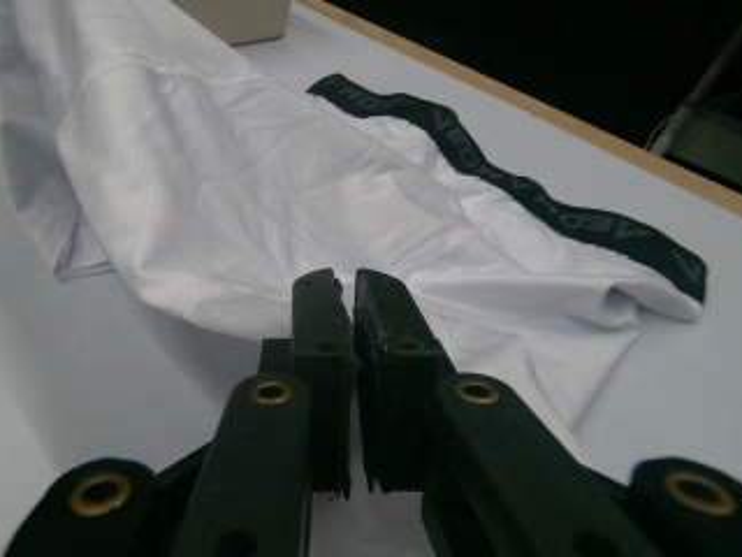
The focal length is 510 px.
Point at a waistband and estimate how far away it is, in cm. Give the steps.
Pixel: (529, 193)
Opposite edges: (333, 74), (705, 283)
Span in pixels = √((705 − 333)² + (283 − 74)²) = 427 px
Real span ≈ 29.4 cm
Depth = focal length × real span ÷ span in pixels = 510 × 29.4 ÷ 427 = 35.1 cm
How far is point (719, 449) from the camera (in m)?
0.218
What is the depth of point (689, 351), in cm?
26.0
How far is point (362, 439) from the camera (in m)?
0.086
